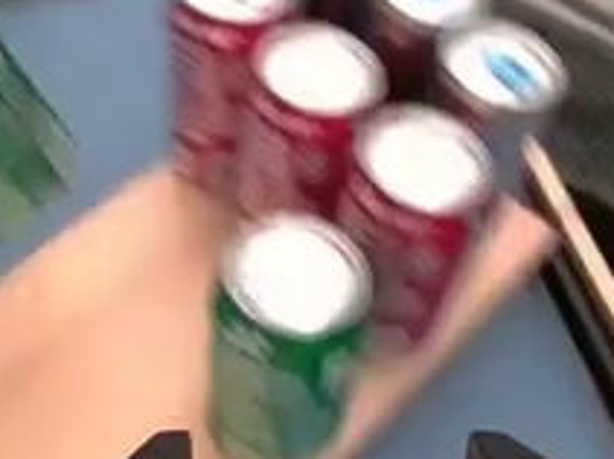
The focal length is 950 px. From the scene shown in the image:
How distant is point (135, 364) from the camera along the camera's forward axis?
1.533ft

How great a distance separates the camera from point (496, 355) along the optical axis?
1.815 ft

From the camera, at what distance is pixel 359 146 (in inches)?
16.28

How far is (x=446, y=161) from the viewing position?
0.408m

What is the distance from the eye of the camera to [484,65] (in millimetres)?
433

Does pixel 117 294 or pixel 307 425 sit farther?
pixel 117 294

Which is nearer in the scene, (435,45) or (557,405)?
(435,45)

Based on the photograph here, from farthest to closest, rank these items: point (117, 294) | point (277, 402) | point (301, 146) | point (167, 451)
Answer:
1. point (117, 294)
2. point (301, 146)
3. point (277, 402)
4. point (167, 451)

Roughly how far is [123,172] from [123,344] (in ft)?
0.536

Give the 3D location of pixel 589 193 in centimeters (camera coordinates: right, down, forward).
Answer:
(30.0, -3.7, 103.6)

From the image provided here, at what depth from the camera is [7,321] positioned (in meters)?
0.474

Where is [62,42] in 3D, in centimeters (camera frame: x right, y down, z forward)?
(-17.5, -13.3, 67.4)

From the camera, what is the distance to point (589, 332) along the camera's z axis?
55.8 centimetres

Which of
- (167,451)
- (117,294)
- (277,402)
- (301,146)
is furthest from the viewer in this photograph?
(117,294)

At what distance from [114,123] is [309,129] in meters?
0.244

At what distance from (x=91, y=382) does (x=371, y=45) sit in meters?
0.216

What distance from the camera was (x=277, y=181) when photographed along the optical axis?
1.489 feet

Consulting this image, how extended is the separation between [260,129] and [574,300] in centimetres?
24.0

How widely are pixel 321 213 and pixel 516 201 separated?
0.201 meters

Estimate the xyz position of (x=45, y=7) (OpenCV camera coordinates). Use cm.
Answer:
(-19.3, -16.2, 69.6)

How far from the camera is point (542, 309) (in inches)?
22.72

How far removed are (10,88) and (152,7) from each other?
0.388 m

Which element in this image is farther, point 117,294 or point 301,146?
point 117,294
